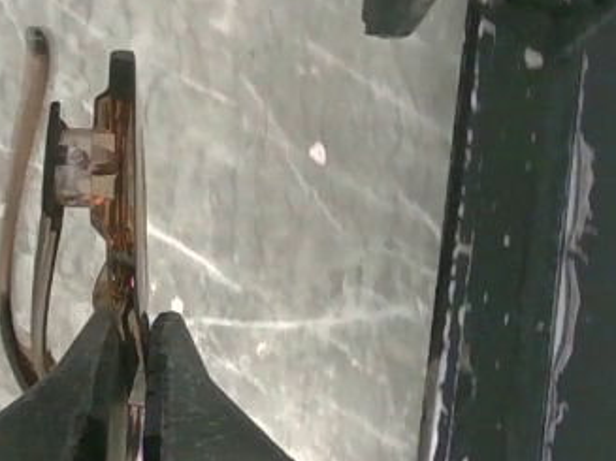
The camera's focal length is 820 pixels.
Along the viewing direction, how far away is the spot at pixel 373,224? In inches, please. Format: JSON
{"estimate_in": 17.0}
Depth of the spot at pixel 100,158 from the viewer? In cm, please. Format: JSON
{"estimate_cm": 11.3}
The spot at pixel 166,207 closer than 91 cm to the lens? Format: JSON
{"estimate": true}
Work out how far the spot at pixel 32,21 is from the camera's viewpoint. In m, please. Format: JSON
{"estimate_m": 0.383}
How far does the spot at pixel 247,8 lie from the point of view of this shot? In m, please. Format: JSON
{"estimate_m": 0.419}
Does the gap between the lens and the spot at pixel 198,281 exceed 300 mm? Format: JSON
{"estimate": true}
